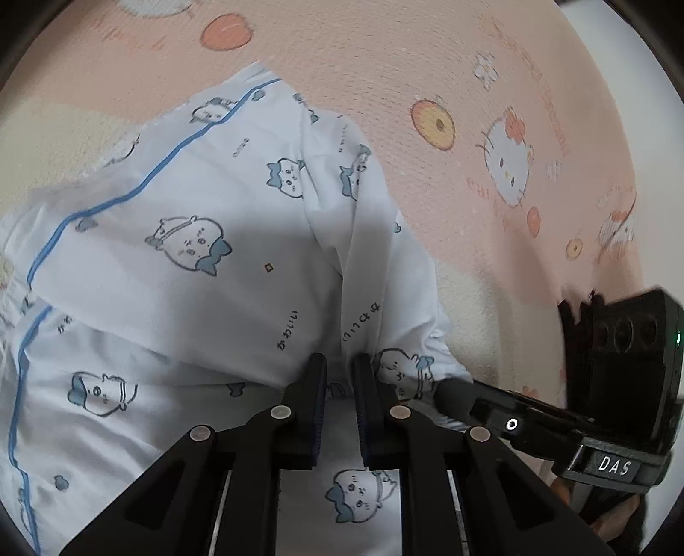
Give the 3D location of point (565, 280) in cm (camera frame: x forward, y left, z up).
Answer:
(46.5, -55.3, 3.0)

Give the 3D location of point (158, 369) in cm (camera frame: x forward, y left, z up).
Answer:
(8.6, 7.3, -3.1)

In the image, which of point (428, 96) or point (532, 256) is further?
point (532, 256)

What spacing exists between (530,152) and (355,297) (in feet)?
1.38

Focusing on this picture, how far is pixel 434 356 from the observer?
128 mm

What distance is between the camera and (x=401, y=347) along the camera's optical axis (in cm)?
12.8

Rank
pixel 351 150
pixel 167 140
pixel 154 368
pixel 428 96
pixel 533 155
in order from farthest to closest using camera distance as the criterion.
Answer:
pixel 533 155 → pixel 428 96 → pixel 351 150 → pixel 167 140 → pixel 154 368

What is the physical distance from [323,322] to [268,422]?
64 millimetres

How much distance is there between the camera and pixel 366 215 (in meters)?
0.15

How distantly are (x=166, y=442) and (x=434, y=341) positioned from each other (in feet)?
0.45

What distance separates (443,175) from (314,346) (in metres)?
0.22

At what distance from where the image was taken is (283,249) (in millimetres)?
133

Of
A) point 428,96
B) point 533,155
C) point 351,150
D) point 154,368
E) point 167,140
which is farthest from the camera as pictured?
point 533,155

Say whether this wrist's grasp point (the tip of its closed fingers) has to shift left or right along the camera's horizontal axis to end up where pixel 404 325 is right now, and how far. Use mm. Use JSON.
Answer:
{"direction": "right", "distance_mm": 33}

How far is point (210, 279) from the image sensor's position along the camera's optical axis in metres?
0.11

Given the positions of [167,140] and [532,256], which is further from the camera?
[532,256]

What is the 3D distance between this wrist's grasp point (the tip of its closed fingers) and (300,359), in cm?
2.1

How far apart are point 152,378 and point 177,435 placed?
0.085 feet

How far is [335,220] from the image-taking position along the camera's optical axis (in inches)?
5.79

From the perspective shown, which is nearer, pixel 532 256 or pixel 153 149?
pixel 153 149

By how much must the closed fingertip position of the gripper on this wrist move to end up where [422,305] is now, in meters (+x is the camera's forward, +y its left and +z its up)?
(0.001, -0.044, 0.028)

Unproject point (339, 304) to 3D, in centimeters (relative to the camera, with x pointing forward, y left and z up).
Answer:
(13.9, -0.1, -0.6)

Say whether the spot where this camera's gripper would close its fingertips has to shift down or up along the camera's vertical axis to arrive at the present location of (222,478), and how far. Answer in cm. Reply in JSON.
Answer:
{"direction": "down", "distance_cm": 2.6}

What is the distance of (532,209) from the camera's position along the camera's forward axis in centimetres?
34.7

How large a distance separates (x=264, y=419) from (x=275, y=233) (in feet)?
0.30

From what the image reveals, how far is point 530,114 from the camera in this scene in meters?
0.26

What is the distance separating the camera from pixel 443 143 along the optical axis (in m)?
0.24
